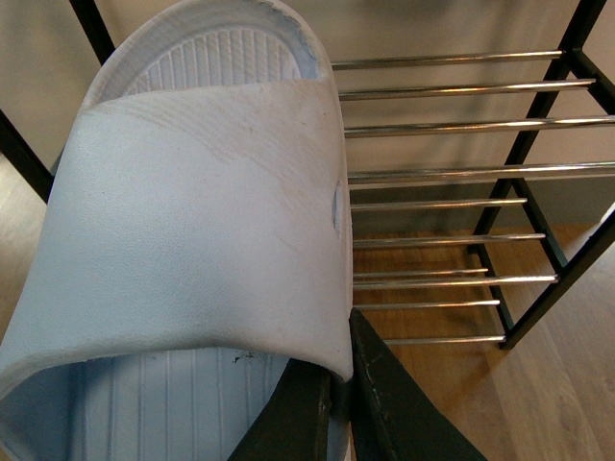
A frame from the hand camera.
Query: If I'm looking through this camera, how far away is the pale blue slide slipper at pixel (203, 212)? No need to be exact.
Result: Close to 78 millimeters.
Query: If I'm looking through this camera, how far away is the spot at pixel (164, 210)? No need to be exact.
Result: Its depth is about 78 millimeters.
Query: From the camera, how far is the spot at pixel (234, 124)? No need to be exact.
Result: It's 88 millimeters away.
